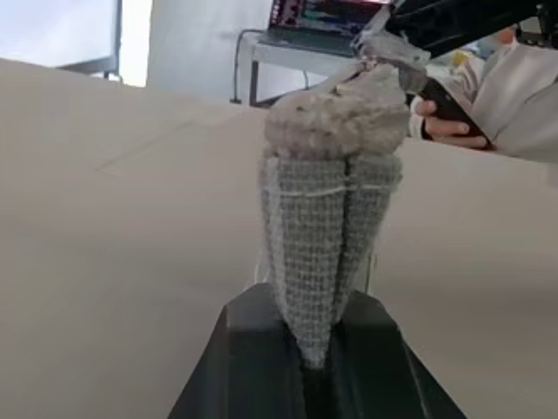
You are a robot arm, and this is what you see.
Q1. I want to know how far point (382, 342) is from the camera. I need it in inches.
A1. 2.8 inches.

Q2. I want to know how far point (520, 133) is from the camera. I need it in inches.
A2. 36.3 inches.

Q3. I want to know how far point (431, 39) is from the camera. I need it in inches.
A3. 10.5 inches.

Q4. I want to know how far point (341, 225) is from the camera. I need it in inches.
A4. 2.8 inches.

